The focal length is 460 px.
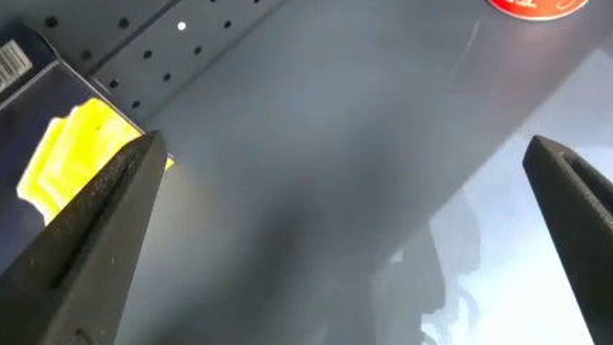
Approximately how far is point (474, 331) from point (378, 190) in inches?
3.19

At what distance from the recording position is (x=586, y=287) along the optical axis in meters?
0.094

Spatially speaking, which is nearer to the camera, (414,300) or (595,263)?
(595,263)

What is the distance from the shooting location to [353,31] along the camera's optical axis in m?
0.284

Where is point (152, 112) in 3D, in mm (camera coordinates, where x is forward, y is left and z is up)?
(278, 93, 36)

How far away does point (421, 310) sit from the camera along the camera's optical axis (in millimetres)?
213

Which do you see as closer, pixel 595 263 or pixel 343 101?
pixel 595 263

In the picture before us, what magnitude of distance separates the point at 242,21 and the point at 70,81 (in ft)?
0.419

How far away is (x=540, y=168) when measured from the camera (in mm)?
112

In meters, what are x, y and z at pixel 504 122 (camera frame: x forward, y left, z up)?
(0.244, -0.106, 0.026)

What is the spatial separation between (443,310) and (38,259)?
17.9cm

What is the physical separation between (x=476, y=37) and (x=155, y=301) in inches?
9.13

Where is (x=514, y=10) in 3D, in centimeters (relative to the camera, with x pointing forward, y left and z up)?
(26.3, -11.9, 9.2)

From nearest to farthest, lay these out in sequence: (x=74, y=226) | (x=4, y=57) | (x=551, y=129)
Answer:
(x=74, y=226) → (x=4, y=57) → (x=551, y=129)

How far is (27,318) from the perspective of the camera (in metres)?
0.068

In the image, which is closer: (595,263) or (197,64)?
(595,263)

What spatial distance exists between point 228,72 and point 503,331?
208 millimetres

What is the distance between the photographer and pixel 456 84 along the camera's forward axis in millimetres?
258

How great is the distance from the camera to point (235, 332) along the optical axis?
0.223 m

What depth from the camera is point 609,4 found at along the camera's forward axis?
264mm

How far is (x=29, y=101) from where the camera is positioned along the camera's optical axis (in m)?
0.175

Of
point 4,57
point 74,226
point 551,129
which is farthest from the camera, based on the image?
point 551,129

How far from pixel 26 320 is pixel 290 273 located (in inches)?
6.64
